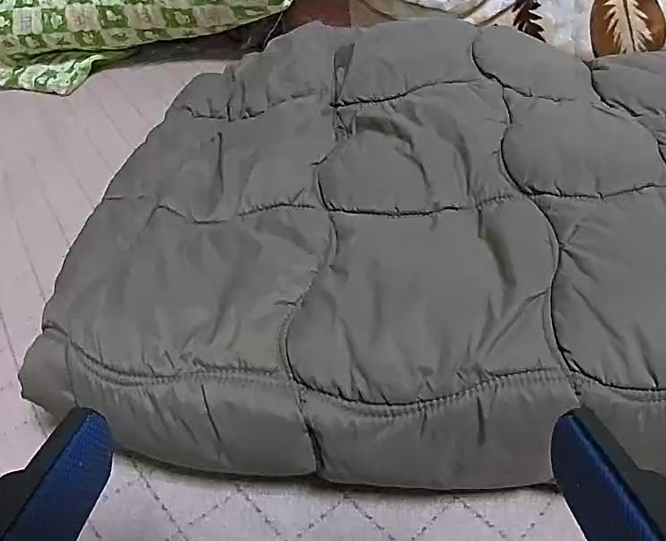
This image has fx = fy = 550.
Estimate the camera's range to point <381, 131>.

Approximately 286 mm

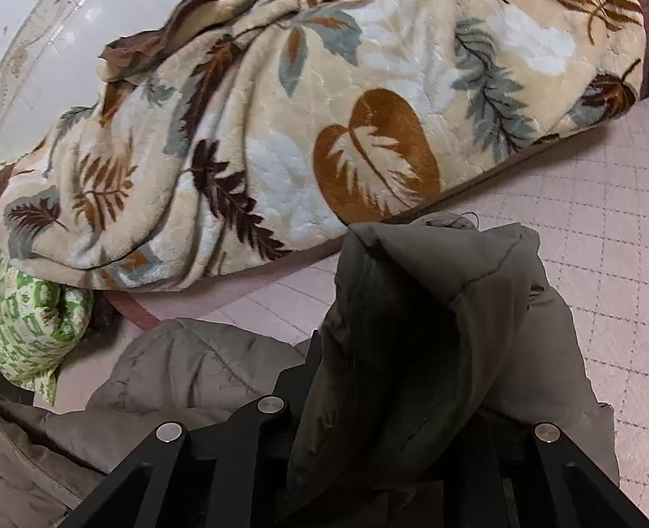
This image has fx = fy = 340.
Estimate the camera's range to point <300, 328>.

Approximately 320 mm

